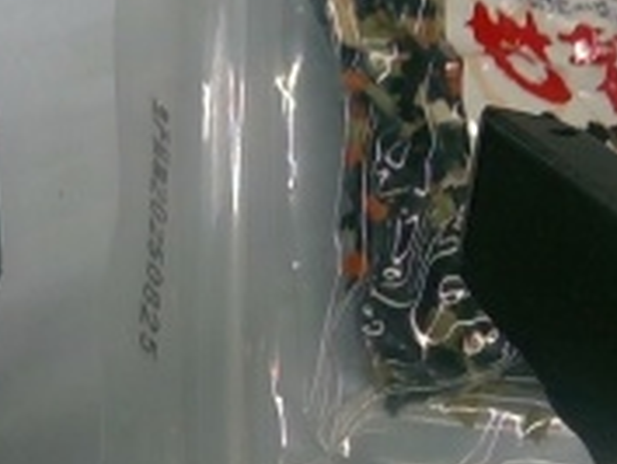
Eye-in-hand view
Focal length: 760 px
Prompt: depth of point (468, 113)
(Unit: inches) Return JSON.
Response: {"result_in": 6.1}

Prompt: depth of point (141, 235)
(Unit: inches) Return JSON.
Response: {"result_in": 5.1}

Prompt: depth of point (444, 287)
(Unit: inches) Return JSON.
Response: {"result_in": 5.3}

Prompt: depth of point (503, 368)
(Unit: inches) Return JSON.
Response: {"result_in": 5.3}

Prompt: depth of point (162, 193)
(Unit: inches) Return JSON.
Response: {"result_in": 5.4}

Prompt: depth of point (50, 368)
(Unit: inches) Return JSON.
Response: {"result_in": 4.5}

